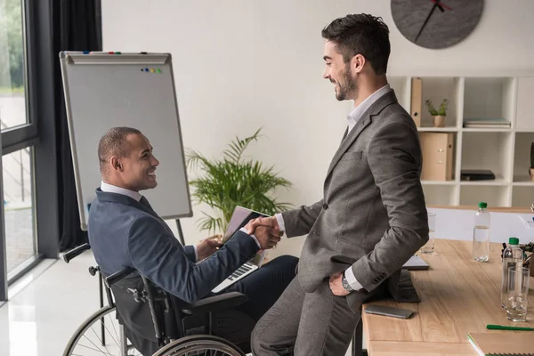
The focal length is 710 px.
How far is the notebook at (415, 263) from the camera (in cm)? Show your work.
Endpoints: (402, 266), (429, 266)
Physical size ≈ 9.5 cm
Apparent size = 429 − 402 = 27 px
Depth = focal length × physical size ÷ apparent size = 710 × 9.5 ÷ 27 = 249.8 cm
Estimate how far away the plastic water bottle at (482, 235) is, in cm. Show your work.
Endpoints: (482, 201), (480, 261)
Physical size ≈ 22.2 cm
Apparent size = √((482 − 480)² + (261 − 201)²) = 60 px
Depth = focal length × physical size ÷ apparent size = 710 × 22.2 ÷ 60 = 262.7 cm
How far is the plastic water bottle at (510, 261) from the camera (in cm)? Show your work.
Endpoints: (505, 243), (505, 308)
Physical size ≈ 19.2 cm
Apparent size = 308 − 243 = 65 px
Depth = focal length × physical size ÷ apparent size = 710 × 19.2 ÷ 65 = 209.7 cm
